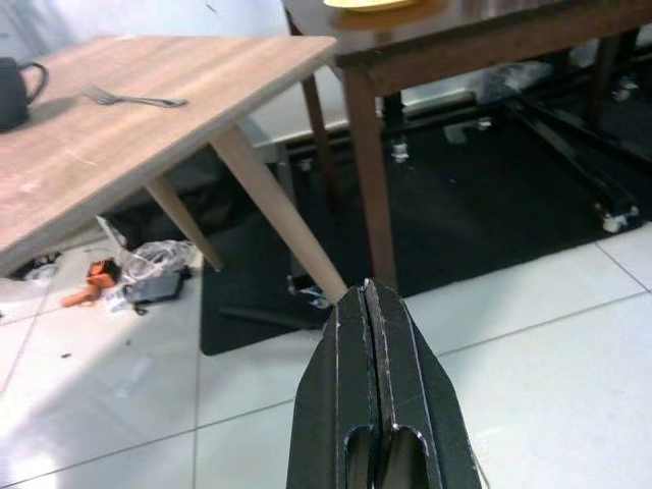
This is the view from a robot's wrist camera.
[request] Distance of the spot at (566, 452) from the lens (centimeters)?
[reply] 71.5 cm
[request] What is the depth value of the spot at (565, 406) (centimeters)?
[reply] 77.4 cm
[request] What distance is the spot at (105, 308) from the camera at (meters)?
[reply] 1.238 m
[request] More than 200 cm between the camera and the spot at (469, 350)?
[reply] No
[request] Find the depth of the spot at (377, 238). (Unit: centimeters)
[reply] 72.4 cm
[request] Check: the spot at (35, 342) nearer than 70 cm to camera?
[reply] No
